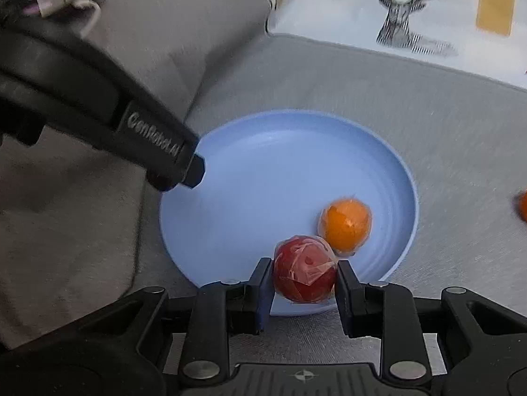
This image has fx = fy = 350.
Ignore everything else; how wide is the wrapped red fruit at <305, 269> in cm? Number only. 2.3
Report the point-to-point distance between the wrapped red fruit at <305, 269> and the wrapped orange at <346, 224>. I need it in cm. Number only. 10.9
Let me know the depth of the wrapped red fruit at <305, 269>. I need it in cm. Number only. 12.7
